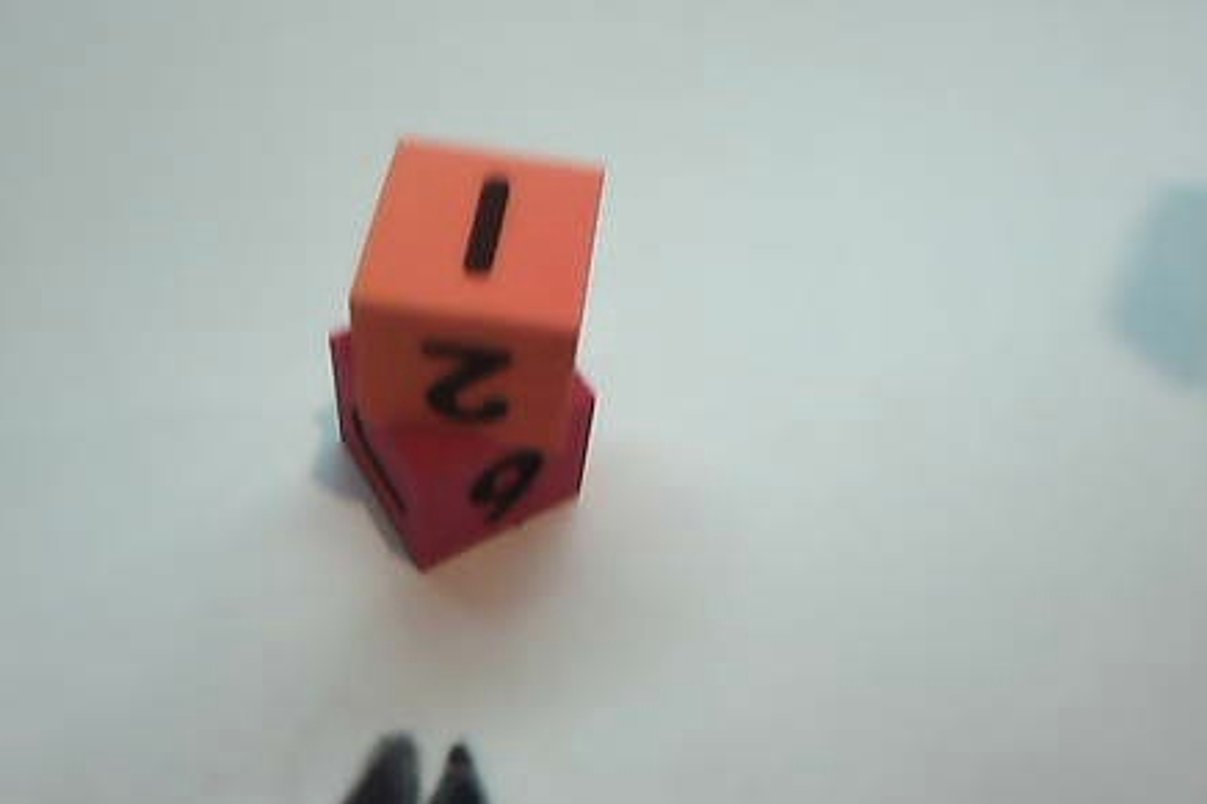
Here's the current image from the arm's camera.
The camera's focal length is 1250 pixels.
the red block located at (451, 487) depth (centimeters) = 31.1
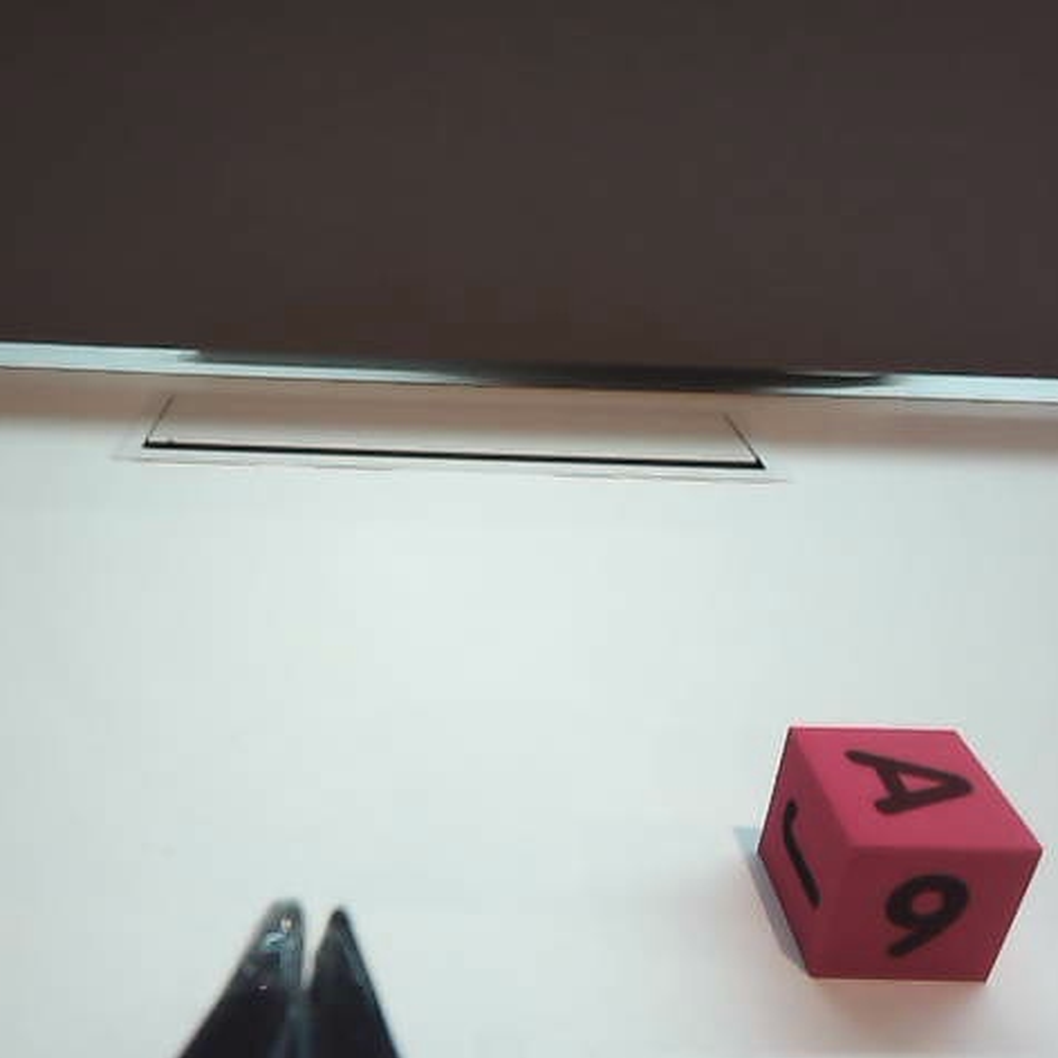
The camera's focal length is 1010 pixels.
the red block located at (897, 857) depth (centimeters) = 26.9
